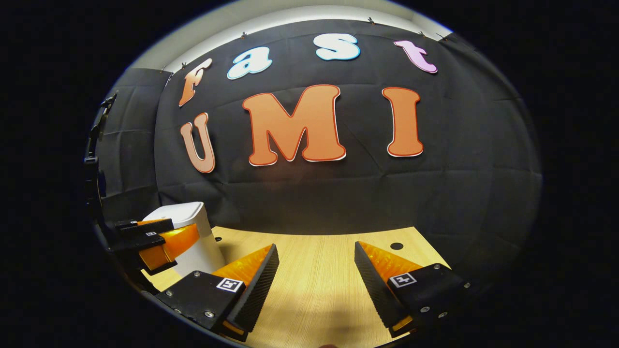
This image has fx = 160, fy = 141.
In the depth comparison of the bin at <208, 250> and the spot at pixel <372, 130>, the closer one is the bin at <208, 250>.
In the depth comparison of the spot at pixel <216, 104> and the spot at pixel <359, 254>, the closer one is the spot at pixel <359, 254>.
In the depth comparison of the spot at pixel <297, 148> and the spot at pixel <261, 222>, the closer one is the spot at pixel <297, 148>.
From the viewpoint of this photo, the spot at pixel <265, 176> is 56.8 cm away.
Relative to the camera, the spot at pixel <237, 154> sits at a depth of 55.6 cm.
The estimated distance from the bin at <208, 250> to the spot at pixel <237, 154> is 41.0 cm.
